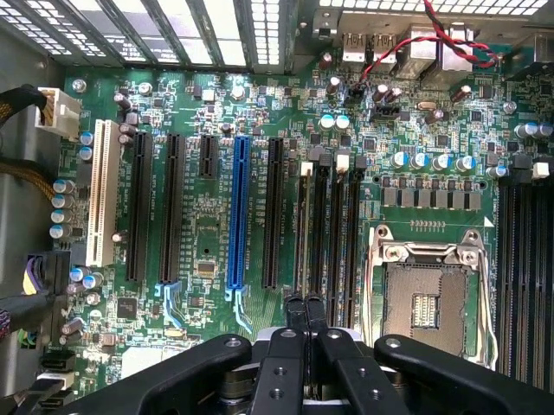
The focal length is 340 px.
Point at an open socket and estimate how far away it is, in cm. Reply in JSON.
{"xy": [428, 308], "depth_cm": 20.8}
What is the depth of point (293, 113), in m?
0.214
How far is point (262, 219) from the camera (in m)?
0.211
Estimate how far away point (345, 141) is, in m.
0.212
